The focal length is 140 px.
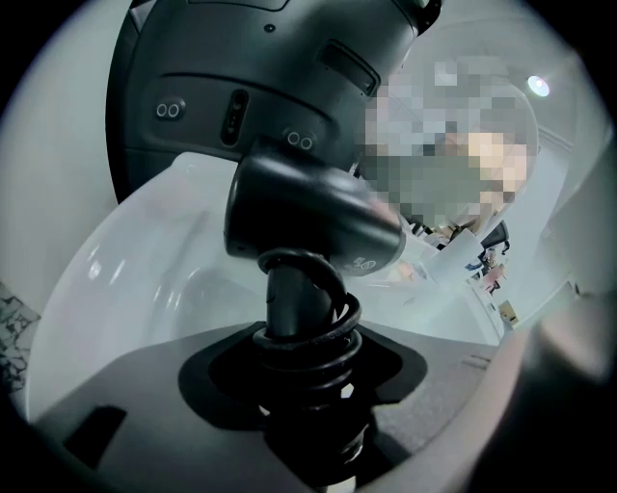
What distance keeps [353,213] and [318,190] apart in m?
0.02

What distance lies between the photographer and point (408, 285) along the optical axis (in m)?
0.21

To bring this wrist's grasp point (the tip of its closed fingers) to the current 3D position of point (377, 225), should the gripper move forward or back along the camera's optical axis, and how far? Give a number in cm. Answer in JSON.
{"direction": "back", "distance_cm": 2.2}

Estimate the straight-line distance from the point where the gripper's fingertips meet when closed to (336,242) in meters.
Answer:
0.06

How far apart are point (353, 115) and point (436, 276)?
0.36m

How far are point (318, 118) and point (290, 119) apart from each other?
0.05 metres

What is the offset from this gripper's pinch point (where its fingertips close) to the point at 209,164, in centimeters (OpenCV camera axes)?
(-11.9, -14.7, 2.1)

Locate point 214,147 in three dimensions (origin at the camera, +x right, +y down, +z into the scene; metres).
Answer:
(-0.162, -0.173, 0.196)

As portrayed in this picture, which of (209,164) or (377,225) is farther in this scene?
(209,164)

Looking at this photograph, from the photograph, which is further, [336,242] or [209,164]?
[209,164]

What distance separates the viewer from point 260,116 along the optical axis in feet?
0.60

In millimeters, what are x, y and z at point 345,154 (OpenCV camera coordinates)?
(82, -205, 283)

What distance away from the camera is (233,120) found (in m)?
0.17

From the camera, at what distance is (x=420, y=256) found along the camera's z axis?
26.5 centimetres

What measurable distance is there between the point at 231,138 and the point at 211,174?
0.424 ft

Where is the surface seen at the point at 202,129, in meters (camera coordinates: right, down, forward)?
(-0.174, -0.196, 0.168)

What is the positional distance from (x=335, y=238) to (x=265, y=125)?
24.3cm

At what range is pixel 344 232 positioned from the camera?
8.4 centimetres

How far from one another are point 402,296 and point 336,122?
1.044 feet

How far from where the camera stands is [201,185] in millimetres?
117

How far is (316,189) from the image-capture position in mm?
75

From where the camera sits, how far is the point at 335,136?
0.24 metres

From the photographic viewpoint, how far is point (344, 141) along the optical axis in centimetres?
25.2
